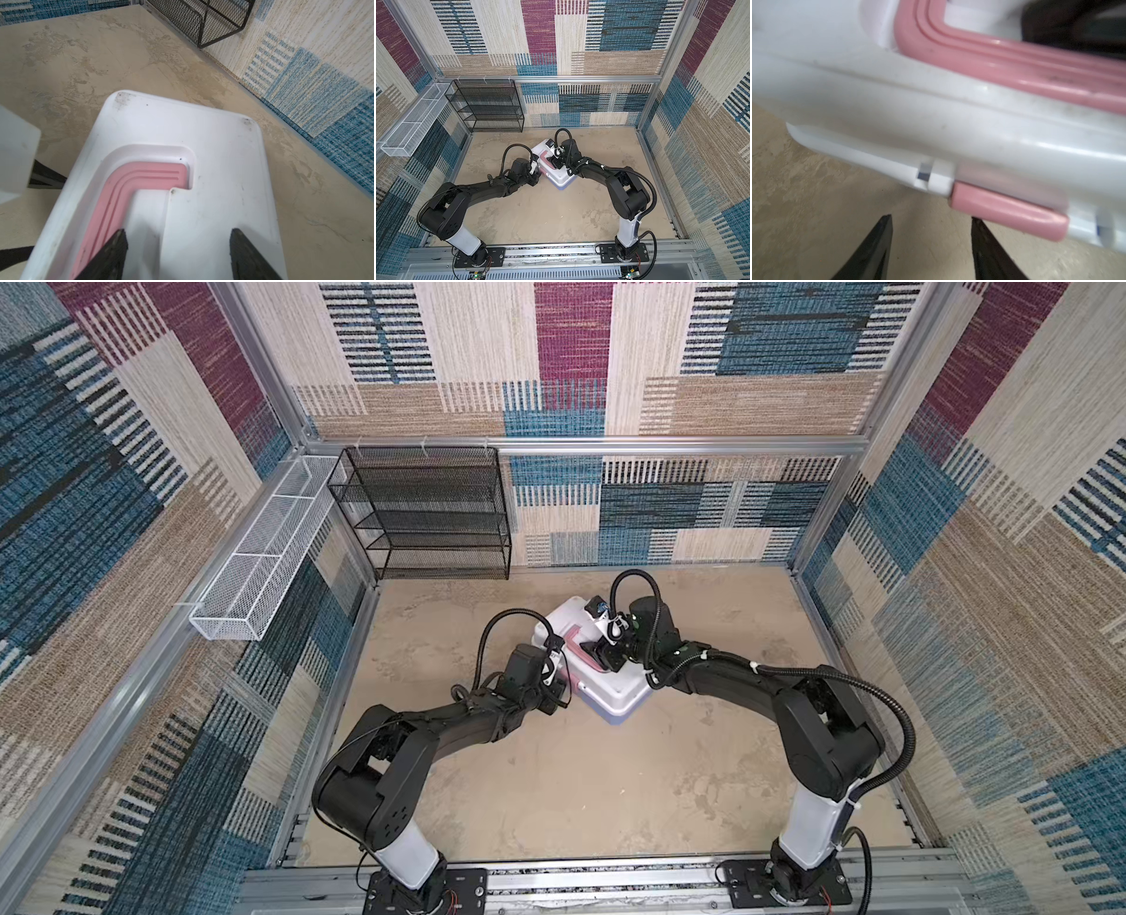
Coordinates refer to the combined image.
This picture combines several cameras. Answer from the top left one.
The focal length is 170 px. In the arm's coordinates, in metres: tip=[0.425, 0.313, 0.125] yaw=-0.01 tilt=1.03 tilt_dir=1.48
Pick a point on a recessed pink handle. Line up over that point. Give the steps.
Recessed pink handle: at (122, 184)
Going straight down, the gripper lands at: (175, 242)
Error right in the image ≈ -0.035 m
Error up in the image ≈ 0.033 m
Image right, in the arm's axes = (cos(yaw), sin(yaw)) = (cos(-0.01), sin(-0.01)) = (1.000, -0.010)
Image up, in the arm's axes = (-sin(yaw), cos(yaw)) = (0.010, 1.000)
Move = error right × image right + error up × image up = -0.035 × (1.000, -0.010) + 0.033 × (0.010, 1.000) = (-0.035, 0.033) m
New position = tip + move = (0.425, 0.313) + (-0.035, 0.033) = (0.390, 0.346) m
Length of the move = √((-0.035)² + 0.033²) = 0.048 m
Lined up to begin with (within 0.02 m)? 0.048 ≥ 0.02, so no
